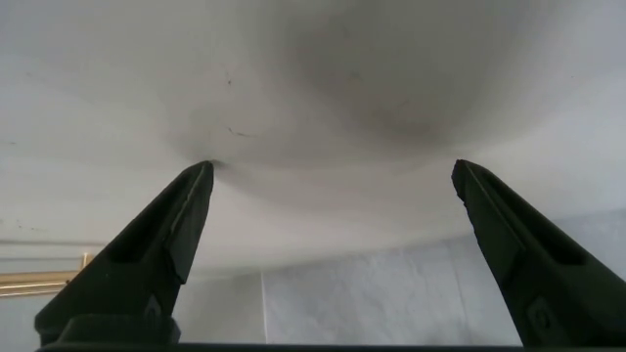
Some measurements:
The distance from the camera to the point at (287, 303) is 34.1 inches.
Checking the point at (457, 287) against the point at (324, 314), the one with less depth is the point at (457, 287).
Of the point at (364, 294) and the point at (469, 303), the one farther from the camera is the point at (364, 294).
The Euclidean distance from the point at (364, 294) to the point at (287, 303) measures 9.4 inches.
